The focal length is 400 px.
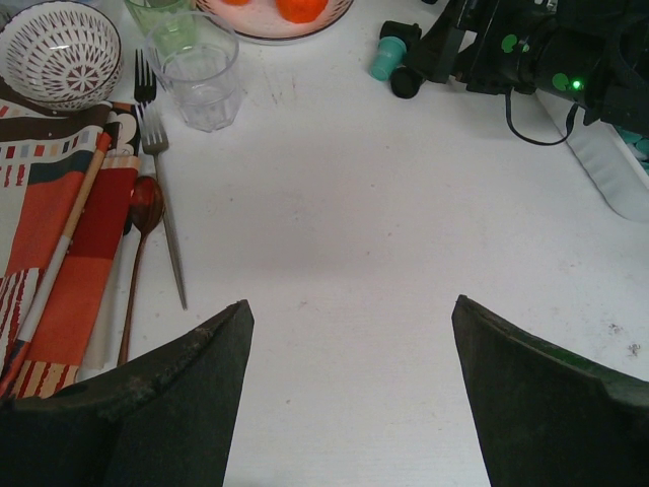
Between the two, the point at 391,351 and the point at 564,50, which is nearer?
the point at 564,50

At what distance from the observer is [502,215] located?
434 mm

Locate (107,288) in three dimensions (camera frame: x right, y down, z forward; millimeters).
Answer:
(-197, 39, 356)

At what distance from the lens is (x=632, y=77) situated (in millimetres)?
276

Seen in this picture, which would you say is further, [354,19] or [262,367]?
[354,19]

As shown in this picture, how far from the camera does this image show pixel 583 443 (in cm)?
6.9

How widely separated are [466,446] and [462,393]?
0.046 m

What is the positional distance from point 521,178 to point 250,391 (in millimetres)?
370

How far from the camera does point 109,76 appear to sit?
1.358ft

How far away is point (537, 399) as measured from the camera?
0.272 feet

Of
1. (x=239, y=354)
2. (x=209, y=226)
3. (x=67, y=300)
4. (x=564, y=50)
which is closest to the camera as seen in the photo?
(x=239, y=354)

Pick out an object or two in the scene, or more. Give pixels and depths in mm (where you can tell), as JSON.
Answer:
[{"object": "black capsule", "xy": [408, 81], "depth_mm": 453}, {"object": "drinking glass", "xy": [203, 71]}, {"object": "teal capsule", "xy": [385, 59], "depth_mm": 452}, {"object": "striped cloth", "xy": [57, 230], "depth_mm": 351}]

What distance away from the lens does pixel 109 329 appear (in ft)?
1.171

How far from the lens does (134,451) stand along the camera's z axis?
0.224ft

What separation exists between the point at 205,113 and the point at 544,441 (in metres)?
0.401

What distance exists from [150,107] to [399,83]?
278mm

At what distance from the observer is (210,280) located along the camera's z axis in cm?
38.3

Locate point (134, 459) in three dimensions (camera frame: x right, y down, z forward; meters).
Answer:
(-0.033, 0.037, 0.069)
